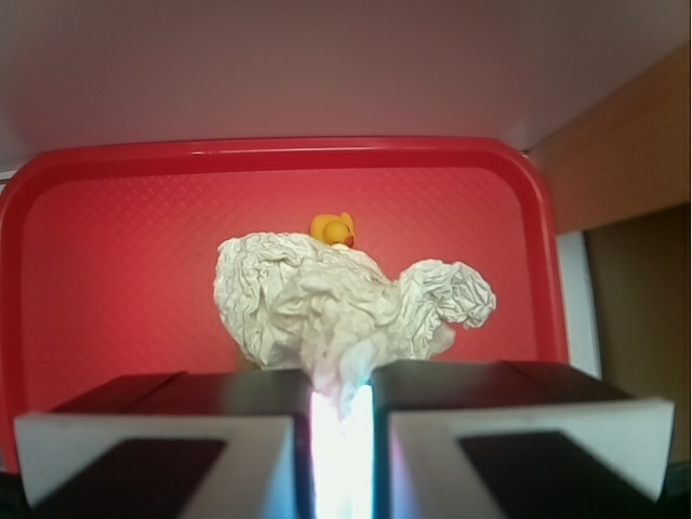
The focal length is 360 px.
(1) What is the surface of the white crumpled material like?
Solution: Wrinkled and creased all over
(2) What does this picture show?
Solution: A gripper is holding a crumpled white sheet of material above a red tray, with a small yellow rubber duck just behind it.
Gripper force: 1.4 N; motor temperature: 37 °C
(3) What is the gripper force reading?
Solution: 1.4 N
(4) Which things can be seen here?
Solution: A red tray, a crumpled white sheet, a small yellow duck, gripper jaws and a brown wood-like panel are in view.
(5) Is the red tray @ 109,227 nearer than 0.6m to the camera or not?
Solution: yep
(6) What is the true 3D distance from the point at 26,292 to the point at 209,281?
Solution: They're about 0.141m apart.
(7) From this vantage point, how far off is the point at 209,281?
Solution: 0.264m, roughly.
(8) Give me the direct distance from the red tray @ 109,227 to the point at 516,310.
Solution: They're about 0.319m apart.
